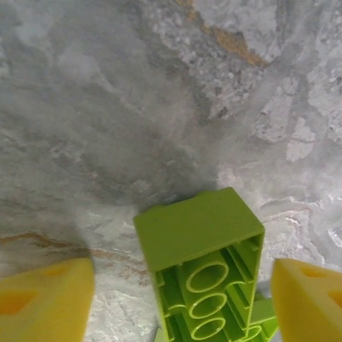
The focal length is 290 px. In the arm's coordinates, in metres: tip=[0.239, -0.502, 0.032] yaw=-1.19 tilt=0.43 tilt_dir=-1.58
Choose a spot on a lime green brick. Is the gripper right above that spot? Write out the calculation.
Lime green brick: at (196, 257)
Where the gripper would land: (181, 273)
Error right in the image ≈ -0.001 m
Error up in the image ≈ 0.022 m
Image right, in the arm's axes = (cos(yaw), sin(yaw)) = (cos(-1.19), sin(-1.19)) = (0.372, -0.928)
Image up, in the arm's axes = (-sin(yaw), cos(yaw)) = (0.928, 0.372)
Move = error right × image right + error up × image up = -0.001 × (0.372, -0.928) + 0.022 × (0.928, 0.372) = (0.020, 0.009) m
New position = tip + move = (0.239, -0.502) + (0.020, 0.009) = (0.259, -0.493) m
Distance to move = √(0.020² + 0.009²) = 0.022 m
Lined up (within 0.02 m)? 0.022 ≥ 0.02, so no
